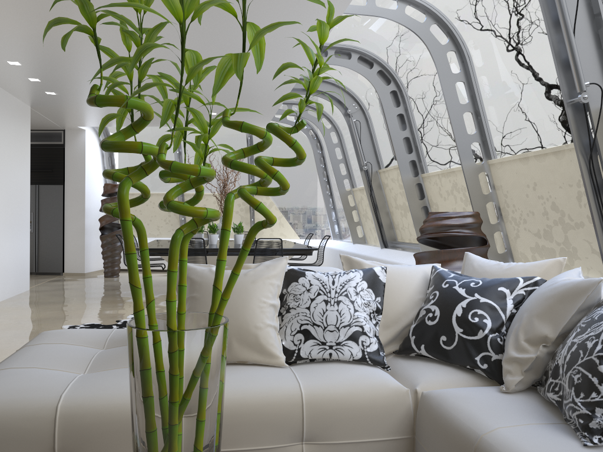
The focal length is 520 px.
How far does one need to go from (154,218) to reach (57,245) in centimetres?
209

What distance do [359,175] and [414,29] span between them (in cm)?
434

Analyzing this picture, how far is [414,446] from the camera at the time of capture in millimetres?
2155

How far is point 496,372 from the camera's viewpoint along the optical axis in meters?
2.22

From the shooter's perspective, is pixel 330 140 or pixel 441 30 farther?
pixel 330 140

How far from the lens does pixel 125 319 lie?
5.85 metres

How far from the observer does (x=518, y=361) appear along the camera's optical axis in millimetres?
2024

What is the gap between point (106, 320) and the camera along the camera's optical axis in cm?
587

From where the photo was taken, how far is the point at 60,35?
5021mm

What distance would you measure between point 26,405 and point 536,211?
13.2ft

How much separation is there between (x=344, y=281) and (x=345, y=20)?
3.81 metres

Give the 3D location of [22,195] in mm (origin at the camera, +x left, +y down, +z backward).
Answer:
(4236, -469, -7918)

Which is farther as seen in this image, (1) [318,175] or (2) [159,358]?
(1) [318,175]

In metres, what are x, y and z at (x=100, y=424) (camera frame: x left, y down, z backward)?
(0.74, 0.73, -1.92)

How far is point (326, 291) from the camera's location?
2.52 meters

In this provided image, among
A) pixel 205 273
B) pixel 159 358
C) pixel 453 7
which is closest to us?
pixel 159 358

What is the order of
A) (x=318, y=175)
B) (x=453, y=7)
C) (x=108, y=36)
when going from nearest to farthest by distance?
(x=453, y=7)
(x=108, y=36)
(x=318, y=175)

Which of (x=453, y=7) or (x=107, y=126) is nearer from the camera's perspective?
(x=453, y=7)

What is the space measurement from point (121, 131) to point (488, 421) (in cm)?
149

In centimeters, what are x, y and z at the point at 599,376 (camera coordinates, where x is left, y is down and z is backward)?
(-92, 46, -161)

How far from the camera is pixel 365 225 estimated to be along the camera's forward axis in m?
9.34

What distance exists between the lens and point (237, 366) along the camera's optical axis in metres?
2.34

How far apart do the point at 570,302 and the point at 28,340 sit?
15.3 ft
